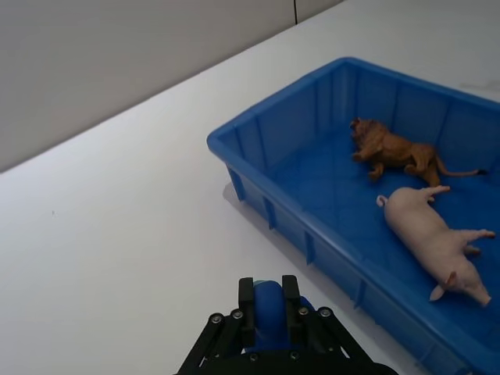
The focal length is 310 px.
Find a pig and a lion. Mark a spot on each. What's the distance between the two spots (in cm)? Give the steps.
Pig: at (433, 240), depth ≈ 20.4 cm
Lion: at (393, 148), depth ≈ 26.8 cm
Offset in the image plane ≈ 6.8 cm
Depth offset = 26.8 - 20.4 = 6.4 cm
Distance = sqrt(offset in the image plane^2 + depth offset^2) = sqrt(6.8^2 + 6.4^2) = 9.3 cm
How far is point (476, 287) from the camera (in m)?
0.187
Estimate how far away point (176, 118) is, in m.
0.412
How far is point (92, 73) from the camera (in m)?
0.403
